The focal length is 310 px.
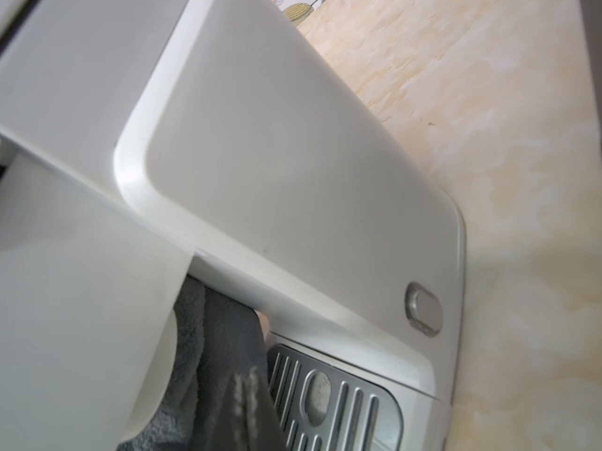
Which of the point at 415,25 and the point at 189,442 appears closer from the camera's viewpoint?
the point at 189,442

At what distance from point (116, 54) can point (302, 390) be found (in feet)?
0.614

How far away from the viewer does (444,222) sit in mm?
200

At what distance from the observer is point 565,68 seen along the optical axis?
0.218 meters

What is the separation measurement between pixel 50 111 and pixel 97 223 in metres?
0.031

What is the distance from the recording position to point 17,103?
0.063 metres

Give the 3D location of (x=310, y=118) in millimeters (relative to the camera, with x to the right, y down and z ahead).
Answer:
(3, -39, 124)

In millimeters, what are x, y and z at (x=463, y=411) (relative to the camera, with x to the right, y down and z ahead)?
(78, 86, 176)

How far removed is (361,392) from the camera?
179 mm

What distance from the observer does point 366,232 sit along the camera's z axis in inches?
5.81

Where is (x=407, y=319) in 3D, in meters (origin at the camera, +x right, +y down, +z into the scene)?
(0.049, 0.042, 0.164)

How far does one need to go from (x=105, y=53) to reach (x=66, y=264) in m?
0.057

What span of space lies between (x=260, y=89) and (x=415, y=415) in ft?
0.510

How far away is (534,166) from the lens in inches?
8.06

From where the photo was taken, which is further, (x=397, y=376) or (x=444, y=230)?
(x=444, y=230)

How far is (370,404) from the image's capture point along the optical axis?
175 mm

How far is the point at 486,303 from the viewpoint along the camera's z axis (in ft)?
0.624

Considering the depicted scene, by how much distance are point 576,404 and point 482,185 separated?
0.367ft

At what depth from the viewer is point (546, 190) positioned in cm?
19.6

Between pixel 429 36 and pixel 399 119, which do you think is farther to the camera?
pixel 429 36

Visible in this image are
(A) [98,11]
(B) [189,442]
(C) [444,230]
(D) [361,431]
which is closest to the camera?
(A) [98,11]

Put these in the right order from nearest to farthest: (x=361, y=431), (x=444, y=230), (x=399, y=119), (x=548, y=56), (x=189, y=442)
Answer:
(x=189, y=442) → (x=361, y=431) → (x=444, y=230) → (x=548, y=56) → (x=399, y=119)

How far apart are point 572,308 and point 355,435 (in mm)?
115
